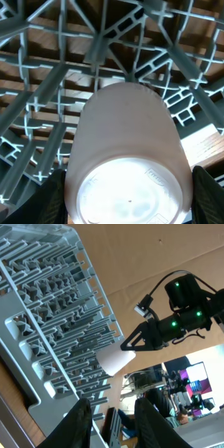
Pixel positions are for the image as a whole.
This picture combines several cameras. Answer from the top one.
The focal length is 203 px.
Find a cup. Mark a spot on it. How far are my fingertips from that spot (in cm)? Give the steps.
Where the fingertips would meet: pixel (132, 185), depth ≈ 9.5 cm
Cup: pixel (126, 156), depth ≈ 7.2 cm
Ahead = object depth − fingertip depth = 7.2 − 9.5 = -2.3 cm
Right of the fingertips ≈ -0.2 cm
Down from the fingertips ≈ -1.9 cm
Distance = √(ahead² + right² + down²) = √((-2.3)² + (-0.2)² + (-1.9)²) = 3.0 cm
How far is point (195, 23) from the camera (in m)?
0.208
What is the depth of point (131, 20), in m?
0.192
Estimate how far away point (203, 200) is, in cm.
7.6
